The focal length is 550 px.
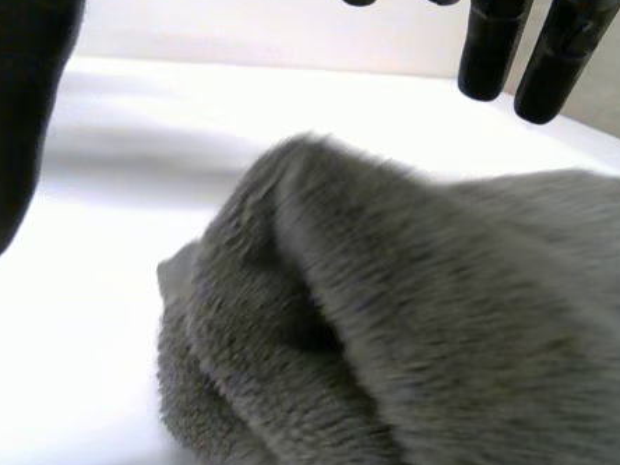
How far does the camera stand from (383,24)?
2.616 ft

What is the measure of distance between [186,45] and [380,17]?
11.16 inches

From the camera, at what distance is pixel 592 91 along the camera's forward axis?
0.754 metres

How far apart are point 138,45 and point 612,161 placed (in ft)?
1.873

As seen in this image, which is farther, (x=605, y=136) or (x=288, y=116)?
(x=605, y=136)

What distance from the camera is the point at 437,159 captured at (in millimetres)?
515

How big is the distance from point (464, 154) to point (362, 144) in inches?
4.21

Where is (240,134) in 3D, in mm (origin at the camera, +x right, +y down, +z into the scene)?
(-62, -88, 499)

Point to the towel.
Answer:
(507,376)

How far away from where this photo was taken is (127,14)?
0.646m

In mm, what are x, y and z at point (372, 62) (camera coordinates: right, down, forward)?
(92, -252, 817)

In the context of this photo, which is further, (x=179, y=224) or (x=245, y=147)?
(x=245, y=147)

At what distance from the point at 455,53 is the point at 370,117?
37.1 centimetres

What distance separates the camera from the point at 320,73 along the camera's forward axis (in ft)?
2.493

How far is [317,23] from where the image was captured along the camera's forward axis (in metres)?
0.748

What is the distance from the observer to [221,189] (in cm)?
39.6

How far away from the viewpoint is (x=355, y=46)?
0.791 meters

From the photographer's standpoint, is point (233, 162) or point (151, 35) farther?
point (151, 35)
